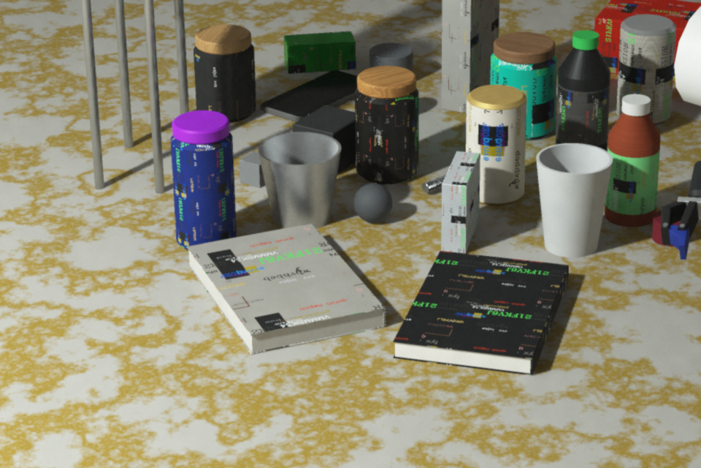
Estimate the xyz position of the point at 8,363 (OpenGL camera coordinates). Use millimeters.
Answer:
(-331, -125, -1941)

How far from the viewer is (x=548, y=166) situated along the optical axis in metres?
2.14

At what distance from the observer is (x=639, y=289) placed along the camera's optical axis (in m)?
2.06

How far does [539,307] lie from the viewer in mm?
1990

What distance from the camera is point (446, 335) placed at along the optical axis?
6.370 ft

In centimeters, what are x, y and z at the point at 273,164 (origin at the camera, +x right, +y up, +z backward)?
(-8.3, 7.5, -215.4)

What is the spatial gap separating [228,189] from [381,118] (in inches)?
8.95

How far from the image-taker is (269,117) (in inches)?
97.57

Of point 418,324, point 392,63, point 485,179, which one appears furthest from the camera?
point 392,63

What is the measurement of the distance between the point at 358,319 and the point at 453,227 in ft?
0.65

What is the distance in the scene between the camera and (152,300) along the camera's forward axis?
6.738 feet

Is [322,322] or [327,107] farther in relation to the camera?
[327,107]

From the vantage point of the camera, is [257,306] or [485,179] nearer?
[257,306]

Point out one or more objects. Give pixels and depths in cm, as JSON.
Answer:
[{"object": "phone", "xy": [313, 96], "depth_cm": 251.6}, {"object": "bottle", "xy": [583, 93], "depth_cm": 231.2}]

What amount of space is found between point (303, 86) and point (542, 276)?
23.77 inches

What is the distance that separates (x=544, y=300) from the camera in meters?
2.00

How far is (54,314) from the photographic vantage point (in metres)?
2.03

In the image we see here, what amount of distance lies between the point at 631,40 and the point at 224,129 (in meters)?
0.57
